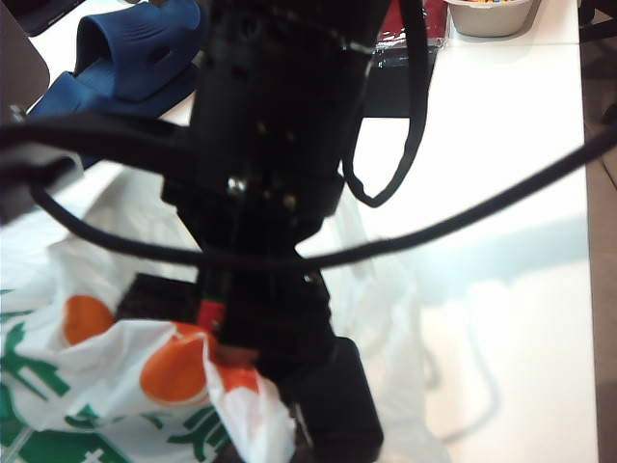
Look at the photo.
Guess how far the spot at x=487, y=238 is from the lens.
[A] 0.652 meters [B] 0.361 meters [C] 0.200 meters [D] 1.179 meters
[B]
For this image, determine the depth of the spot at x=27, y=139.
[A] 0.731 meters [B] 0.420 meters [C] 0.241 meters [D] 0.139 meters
[D]
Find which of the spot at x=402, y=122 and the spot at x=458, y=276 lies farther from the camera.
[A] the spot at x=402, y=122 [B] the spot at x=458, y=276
[A]
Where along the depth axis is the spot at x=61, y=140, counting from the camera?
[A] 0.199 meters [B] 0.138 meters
[B]
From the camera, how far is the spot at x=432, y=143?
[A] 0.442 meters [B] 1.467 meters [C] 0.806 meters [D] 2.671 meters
[A]
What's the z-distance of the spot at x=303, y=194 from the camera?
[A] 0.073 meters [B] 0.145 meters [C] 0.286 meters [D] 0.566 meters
[B]
